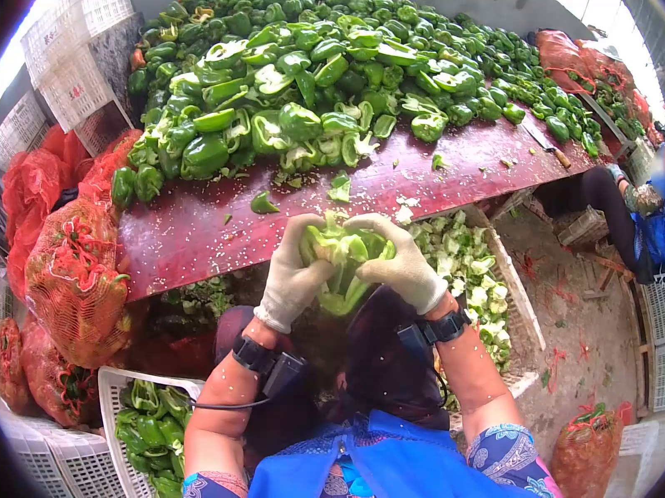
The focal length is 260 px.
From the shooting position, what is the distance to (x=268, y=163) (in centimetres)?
56.6

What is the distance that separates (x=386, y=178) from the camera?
1.793 feet

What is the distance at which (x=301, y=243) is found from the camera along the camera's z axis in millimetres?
316

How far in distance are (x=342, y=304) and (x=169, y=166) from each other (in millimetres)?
514

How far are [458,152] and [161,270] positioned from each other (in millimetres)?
779

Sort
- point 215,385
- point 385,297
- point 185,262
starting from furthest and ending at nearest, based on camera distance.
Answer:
point 185,262 → point 385,297 → point 215,385

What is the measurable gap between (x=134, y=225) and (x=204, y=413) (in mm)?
494

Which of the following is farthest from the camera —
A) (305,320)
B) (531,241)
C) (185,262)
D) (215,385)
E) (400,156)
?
(531,241)

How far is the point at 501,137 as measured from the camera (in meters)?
0.65

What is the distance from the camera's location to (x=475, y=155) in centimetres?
59.5

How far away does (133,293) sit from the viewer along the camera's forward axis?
0.43 meters

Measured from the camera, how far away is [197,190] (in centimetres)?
53.6

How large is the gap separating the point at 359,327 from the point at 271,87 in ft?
1.78

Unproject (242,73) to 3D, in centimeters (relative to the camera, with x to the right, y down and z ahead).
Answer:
(-23.5, -44.2, 50.8)

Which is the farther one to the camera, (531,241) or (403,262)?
(531,241)

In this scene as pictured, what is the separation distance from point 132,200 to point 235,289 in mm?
432

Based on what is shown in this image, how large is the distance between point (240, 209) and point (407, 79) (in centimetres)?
62.4

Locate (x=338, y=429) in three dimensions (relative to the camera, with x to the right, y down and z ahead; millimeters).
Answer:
(6, 286, 331)

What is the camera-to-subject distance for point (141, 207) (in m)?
0.52

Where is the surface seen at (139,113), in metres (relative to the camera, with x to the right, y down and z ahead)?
(-0.702, -0.473, 0.621)

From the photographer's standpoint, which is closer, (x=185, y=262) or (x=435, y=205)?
(x=185, y=262)

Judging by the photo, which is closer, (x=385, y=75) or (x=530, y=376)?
(x=530, y=376)

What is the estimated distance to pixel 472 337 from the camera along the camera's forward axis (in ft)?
0.96
